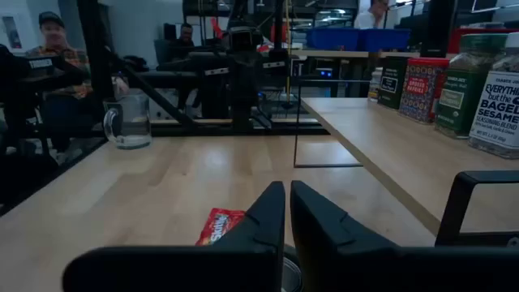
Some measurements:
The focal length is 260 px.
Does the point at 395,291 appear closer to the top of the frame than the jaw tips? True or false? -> False.
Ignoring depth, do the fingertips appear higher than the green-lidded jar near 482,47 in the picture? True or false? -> False.
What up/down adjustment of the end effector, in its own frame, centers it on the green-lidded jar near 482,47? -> 0.057 m up.
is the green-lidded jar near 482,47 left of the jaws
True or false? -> False.
